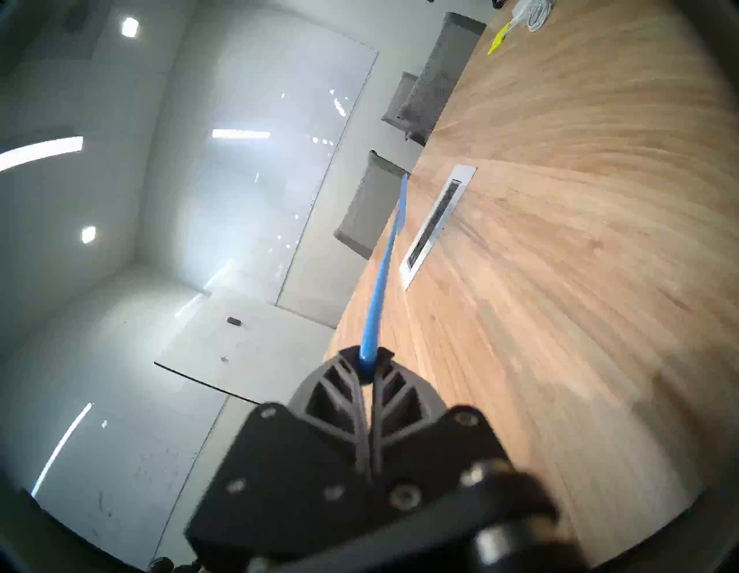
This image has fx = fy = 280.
[request] What is the depth value of the spot at pixel x=119, y=344?
[reply] around 2.13 m
[request] quick check: the spot at pixel x=462, y=420 or the spot at pixel x=181, y=411 closer to cam?
[reply] the spot at pixel x=462, y=420
[request] What's the camera depth reading for the spot at pixel x=261, y=33?
[reply] around 2.18 m
[request] How far is the spot at pixel x=185, y=481 away from the spot at pixel x=261, y=33?
[reply] around 3.63 m
